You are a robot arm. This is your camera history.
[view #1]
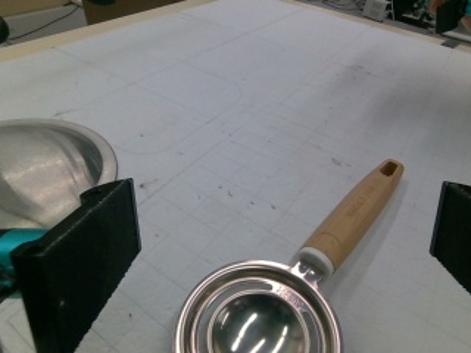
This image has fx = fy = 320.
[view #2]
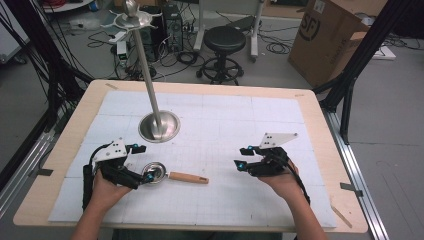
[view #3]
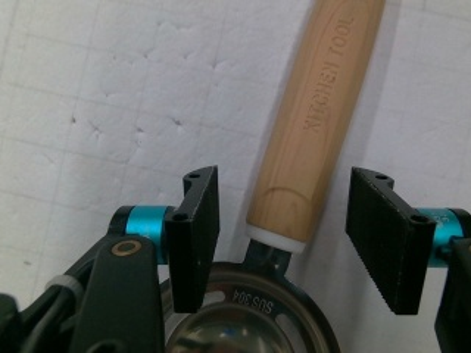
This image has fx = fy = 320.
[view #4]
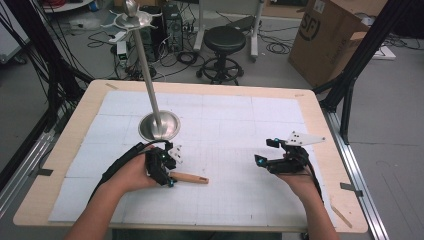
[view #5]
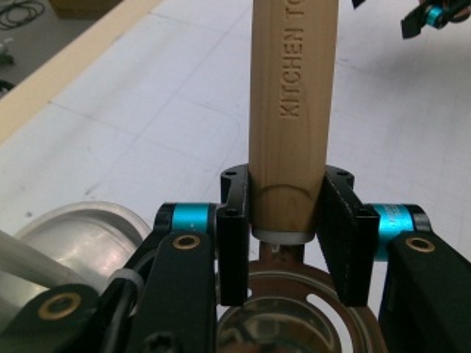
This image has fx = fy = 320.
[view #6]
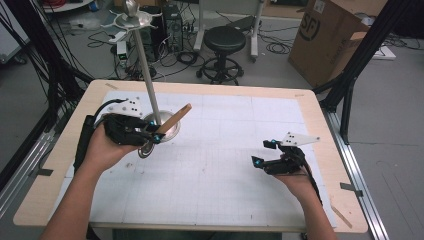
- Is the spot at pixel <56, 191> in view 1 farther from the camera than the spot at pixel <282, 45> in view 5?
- yes
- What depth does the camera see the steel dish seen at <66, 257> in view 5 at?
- about 0.274 m
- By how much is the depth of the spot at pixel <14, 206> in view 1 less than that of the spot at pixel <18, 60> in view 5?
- 1.260 m
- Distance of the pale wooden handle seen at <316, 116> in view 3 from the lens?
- about 0.097 m
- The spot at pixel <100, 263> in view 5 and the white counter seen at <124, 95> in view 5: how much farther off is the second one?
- about 0.115 m
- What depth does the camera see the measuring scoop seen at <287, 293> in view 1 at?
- about 0.157 m
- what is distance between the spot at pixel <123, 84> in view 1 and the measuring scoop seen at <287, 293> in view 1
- about 0.260 m
